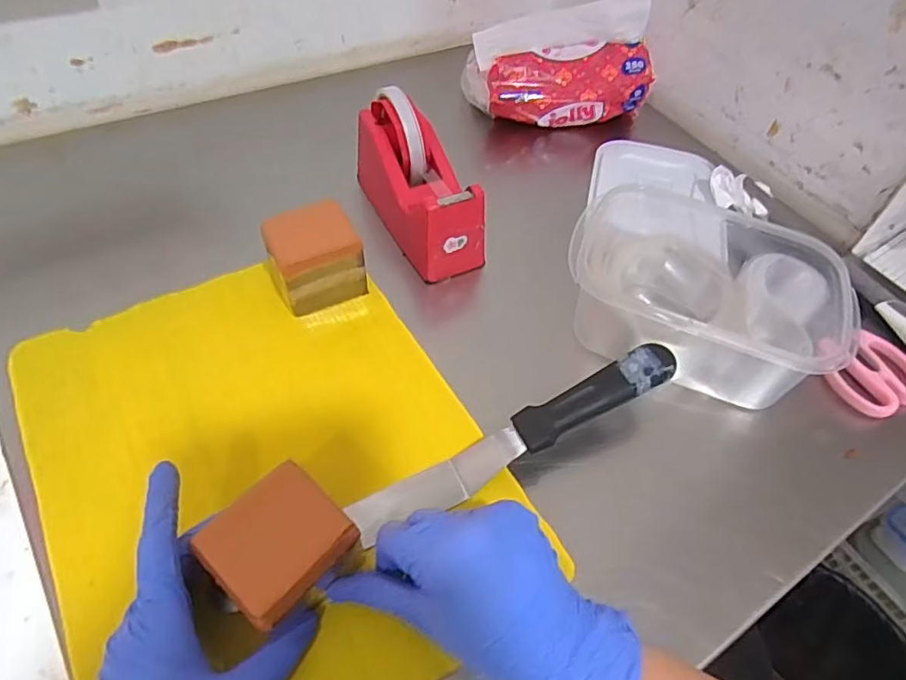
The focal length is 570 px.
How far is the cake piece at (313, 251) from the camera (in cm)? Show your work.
Endpoints: (299, 207), (333, 305)
Physical span ≈ 8.1 cm
Span in pixels = √((333 - 299)² + (305 - 207)²) = 104 px
Distance from the camera = focal length · physical span / span in pixels = 570 · 8.1 / 104 = 44.4 cm
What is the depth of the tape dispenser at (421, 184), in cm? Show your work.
Endpoints: (362, 109), (479, 268)
Physical span ≈ 17.0 cm
Span in pixels = √((479 - 362)² + (268 - 109)²) = 197 px
Distance from the camera = focal length · physical span / span in pixels = 570 · 17.0 / 197 = 49.2 cm
